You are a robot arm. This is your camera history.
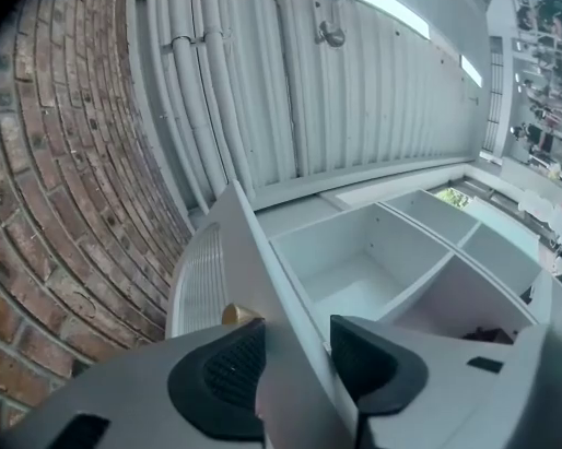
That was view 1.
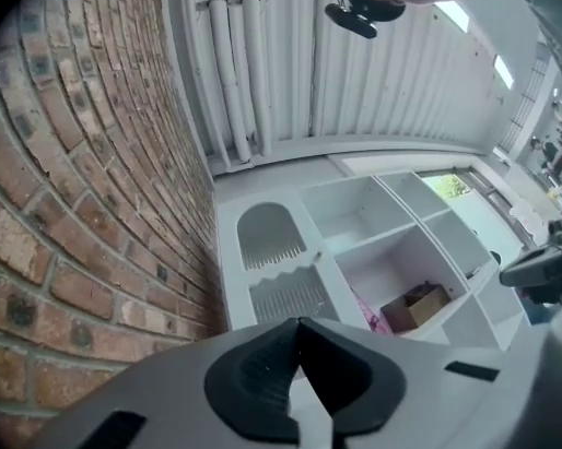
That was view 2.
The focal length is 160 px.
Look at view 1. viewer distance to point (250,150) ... 1.25 meters
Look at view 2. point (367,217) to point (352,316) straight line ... 0.61 meters
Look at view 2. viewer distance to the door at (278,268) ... 0.42 meters
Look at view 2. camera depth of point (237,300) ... 0.37 meters
